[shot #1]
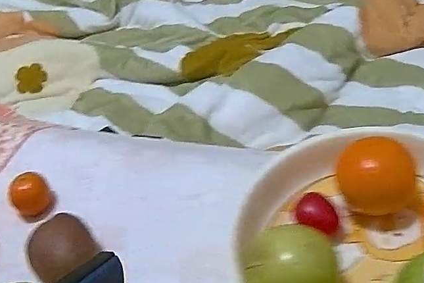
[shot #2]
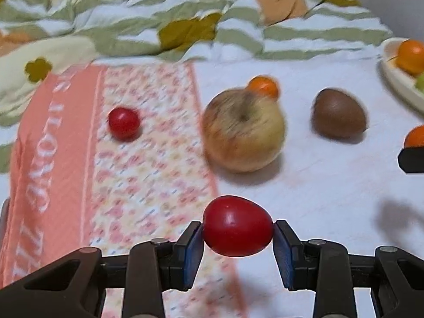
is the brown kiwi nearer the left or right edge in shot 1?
left
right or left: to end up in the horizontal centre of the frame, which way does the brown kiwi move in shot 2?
left
